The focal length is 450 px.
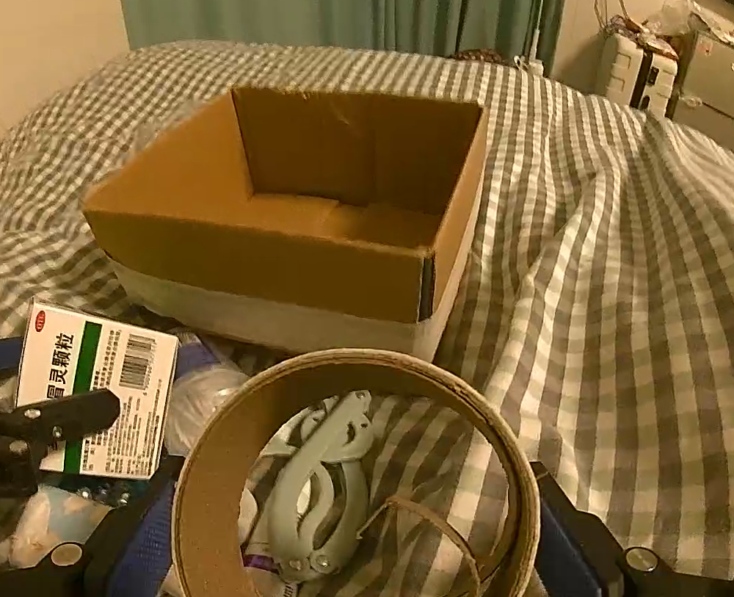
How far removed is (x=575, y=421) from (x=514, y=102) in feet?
1.537

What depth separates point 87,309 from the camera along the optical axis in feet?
0.948

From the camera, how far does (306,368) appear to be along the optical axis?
97mm

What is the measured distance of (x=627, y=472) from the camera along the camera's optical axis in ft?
0.508

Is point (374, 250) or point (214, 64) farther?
point (214, 64)

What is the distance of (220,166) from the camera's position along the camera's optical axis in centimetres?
36.8

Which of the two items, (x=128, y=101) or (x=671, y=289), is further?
(x=128, y=101)

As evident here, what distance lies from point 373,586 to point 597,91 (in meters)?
2.069

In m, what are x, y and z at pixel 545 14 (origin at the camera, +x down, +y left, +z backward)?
(-1.333, -0.829, -1.689)

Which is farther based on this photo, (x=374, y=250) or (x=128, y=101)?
(x=128, y=101)

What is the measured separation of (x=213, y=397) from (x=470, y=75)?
556 mm

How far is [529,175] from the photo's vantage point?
0.406 meters

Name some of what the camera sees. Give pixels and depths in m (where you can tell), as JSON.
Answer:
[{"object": "checked bedspread", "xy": [686, 399], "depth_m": 0.162}, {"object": "plastic bag", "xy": [62, 517]}, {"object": "cardboard box", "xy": [282, 260], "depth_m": 0.217}, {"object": "brown cardboard tape roll", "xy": [209, 546], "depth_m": 0.101}]

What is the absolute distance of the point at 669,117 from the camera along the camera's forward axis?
1446 mm

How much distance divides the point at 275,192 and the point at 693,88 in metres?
1.808

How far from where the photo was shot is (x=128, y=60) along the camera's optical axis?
2.023 feet

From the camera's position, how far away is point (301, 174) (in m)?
0.398

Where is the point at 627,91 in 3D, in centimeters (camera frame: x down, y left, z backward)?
(-83.0, -101.8, -143.2)
